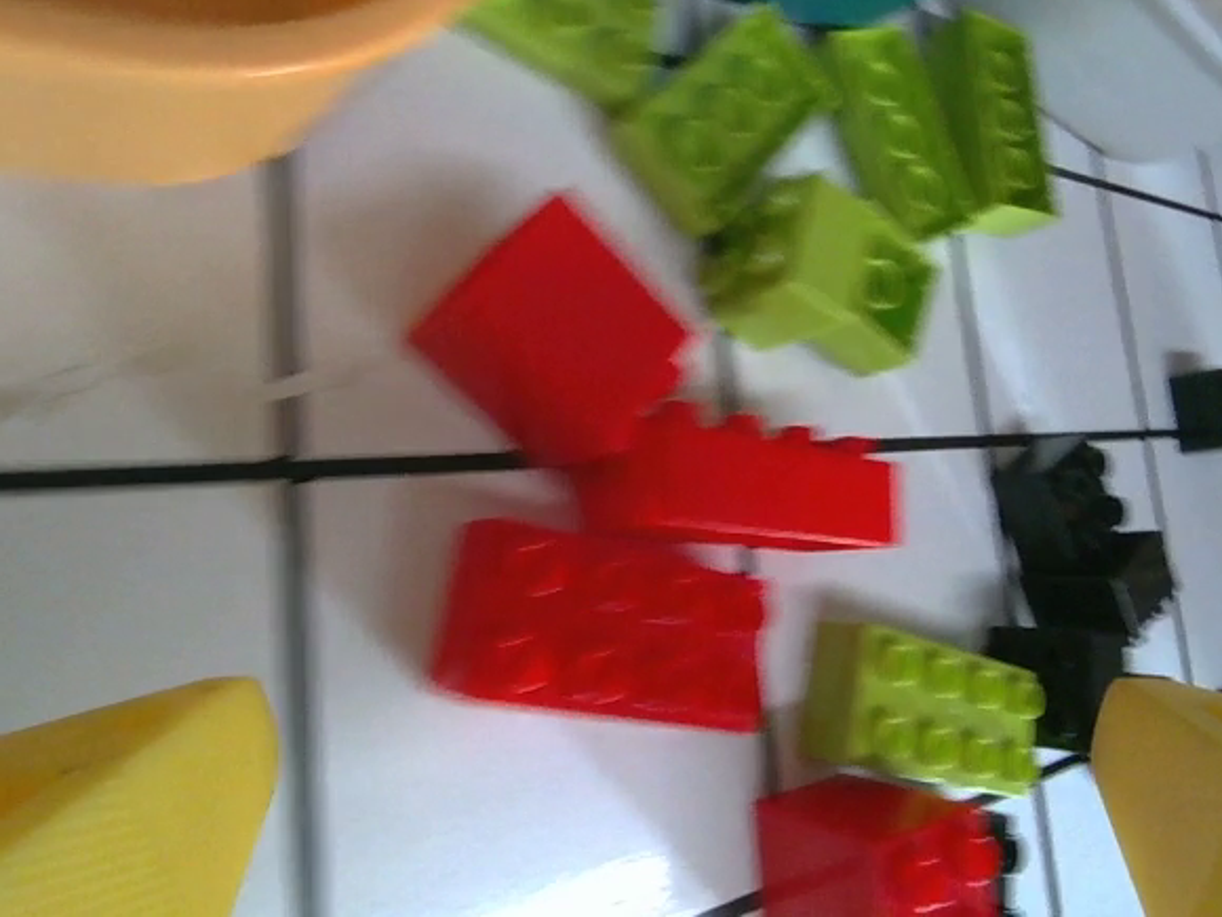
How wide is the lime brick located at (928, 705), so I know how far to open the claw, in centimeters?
3.2 centimeters
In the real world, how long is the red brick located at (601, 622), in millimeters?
62 millimeters
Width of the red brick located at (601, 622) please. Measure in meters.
0.032 meters
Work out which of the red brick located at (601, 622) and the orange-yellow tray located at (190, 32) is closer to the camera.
the orange-yellow tray
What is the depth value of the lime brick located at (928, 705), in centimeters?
19.6 centimeters
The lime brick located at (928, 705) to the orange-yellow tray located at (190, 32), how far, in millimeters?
190 millimeters
